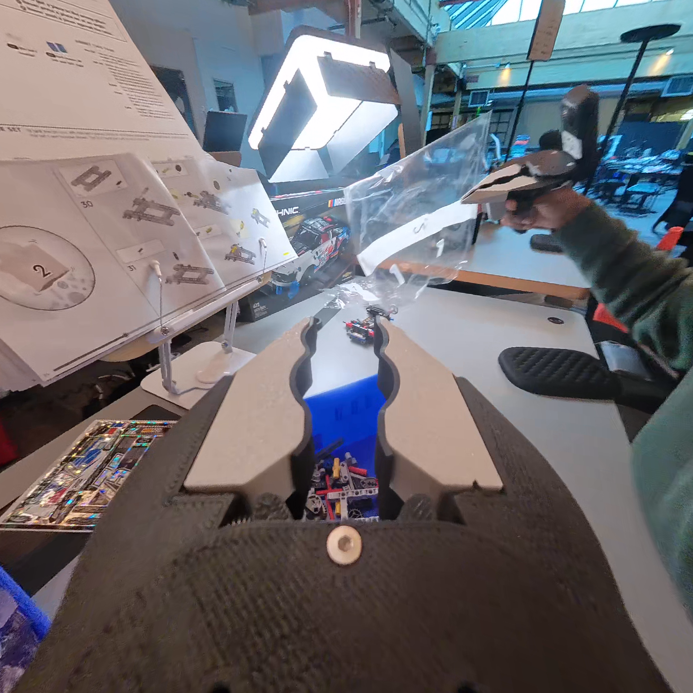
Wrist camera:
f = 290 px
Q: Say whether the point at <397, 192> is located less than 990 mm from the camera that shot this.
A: Yes.
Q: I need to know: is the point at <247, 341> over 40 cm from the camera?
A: Yes.
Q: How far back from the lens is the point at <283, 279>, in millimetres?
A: 737 mm.
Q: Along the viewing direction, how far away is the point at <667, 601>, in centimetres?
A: 27.3 cm.
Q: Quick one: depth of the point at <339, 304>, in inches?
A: 30.0 in.
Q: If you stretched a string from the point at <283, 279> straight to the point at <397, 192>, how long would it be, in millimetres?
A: 401 mm.
